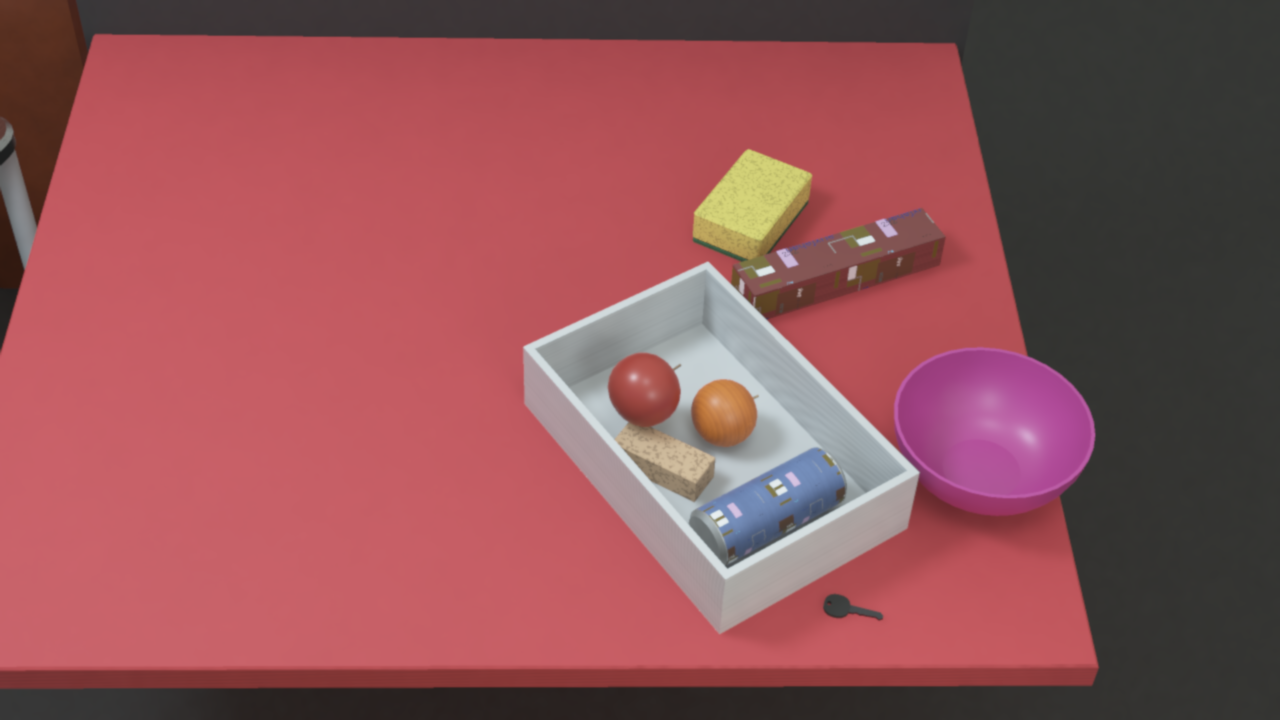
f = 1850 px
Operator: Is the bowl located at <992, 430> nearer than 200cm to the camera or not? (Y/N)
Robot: Y
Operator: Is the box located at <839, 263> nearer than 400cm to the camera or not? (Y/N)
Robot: Y
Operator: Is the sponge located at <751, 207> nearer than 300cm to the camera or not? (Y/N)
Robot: Y
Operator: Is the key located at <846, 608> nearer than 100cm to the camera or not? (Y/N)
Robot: N
